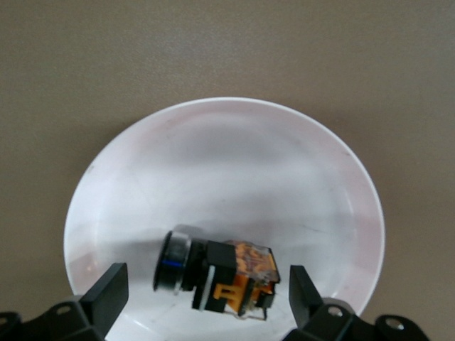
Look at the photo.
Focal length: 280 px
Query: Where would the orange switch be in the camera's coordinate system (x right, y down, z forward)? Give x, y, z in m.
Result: (-0.004, 0.054, 0.141)
